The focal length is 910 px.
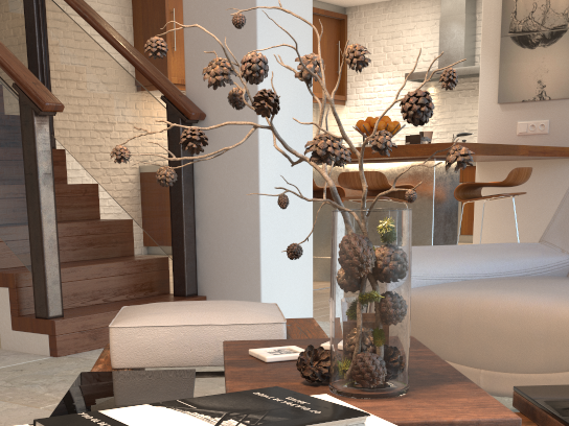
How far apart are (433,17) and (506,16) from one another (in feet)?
11.5

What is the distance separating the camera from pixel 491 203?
8.22 m

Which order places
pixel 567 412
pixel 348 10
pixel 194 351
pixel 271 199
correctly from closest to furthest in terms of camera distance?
pixel 567 412, pixel 194 351, pixel 271 199, pixel 348 10

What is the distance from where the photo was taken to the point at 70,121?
5082 millimetres

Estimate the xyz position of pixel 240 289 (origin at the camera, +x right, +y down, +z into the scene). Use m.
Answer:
(-0.22, 0.37, 4.51)

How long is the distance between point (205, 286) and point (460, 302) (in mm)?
2468

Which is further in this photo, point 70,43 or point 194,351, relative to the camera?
point 70,43

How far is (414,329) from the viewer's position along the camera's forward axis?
2438mm

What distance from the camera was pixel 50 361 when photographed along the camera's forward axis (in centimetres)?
374

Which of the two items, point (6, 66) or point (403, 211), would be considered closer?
point (403, 211)

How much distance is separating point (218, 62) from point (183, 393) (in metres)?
0.62

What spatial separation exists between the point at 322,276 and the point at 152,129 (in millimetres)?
2381

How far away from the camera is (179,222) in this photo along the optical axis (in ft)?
15.1

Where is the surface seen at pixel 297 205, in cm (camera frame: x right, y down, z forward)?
(6, -3, 468)

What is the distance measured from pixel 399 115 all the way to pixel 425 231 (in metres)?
5.73

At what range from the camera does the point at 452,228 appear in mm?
6457

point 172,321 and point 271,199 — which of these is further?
point 271,199

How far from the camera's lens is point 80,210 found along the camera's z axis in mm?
4946

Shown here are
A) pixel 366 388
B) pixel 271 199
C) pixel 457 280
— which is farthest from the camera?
pixel 271 199

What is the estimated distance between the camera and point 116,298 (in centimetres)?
447

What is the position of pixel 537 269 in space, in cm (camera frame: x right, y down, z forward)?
(75, 17, 280)

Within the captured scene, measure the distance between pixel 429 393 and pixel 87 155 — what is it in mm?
3893

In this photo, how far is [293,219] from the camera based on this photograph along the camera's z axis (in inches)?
183
